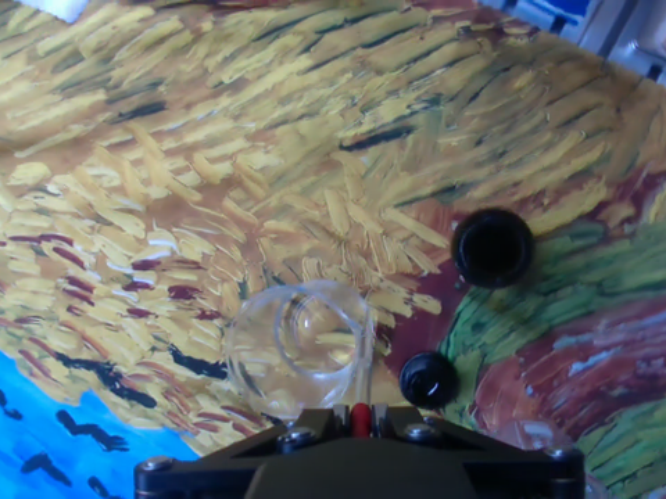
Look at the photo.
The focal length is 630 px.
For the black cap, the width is 4.6 centimetres.
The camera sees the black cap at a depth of 47.4 centimetres.
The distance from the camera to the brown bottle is 39.0 centimetres.
